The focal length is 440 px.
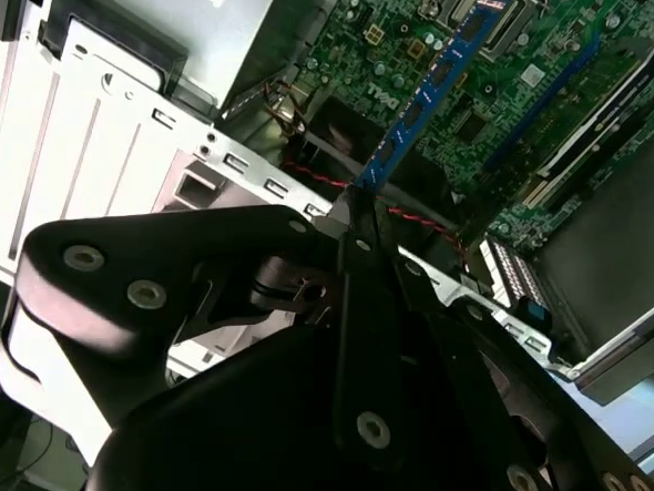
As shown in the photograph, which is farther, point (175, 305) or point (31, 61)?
point (31, 61)

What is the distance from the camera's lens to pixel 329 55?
0.321 metres

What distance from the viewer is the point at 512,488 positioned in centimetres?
6.4

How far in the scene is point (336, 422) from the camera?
6.3 cm

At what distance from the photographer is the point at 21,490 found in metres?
2.035

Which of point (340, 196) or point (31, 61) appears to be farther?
point (31, 61)

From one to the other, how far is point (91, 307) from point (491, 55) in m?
0.314

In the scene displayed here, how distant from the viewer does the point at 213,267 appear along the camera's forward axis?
0.094 meters

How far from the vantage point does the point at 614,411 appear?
440mm

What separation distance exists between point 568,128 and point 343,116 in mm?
137

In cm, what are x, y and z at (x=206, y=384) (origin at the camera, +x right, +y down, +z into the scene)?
(-1.8, 2.1, 6.7)

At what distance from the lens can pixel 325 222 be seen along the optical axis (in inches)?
5.27

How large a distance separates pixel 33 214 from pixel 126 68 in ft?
1.079

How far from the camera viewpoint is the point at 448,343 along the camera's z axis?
0.297ft

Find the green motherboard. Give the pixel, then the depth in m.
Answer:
(531,106), 0.319 m

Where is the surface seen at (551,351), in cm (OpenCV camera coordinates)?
(12.2, 5.8, 23.5)

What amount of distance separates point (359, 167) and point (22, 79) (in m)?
0.336

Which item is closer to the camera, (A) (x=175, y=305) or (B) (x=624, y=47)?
(A) (x=175, y=305)
